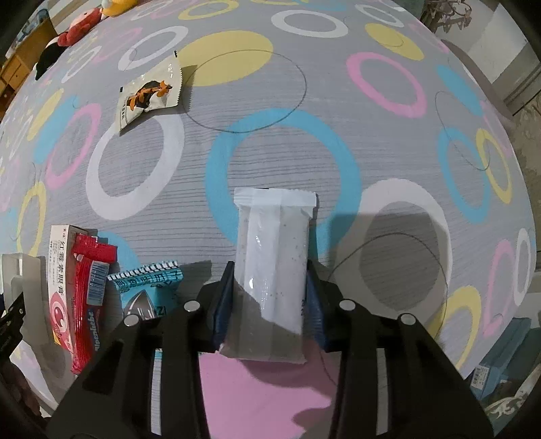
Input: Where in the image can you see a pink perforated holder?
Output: There isn't a pink perforated holder in this view.
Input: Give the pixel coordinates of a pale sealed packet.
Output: [274, 250]
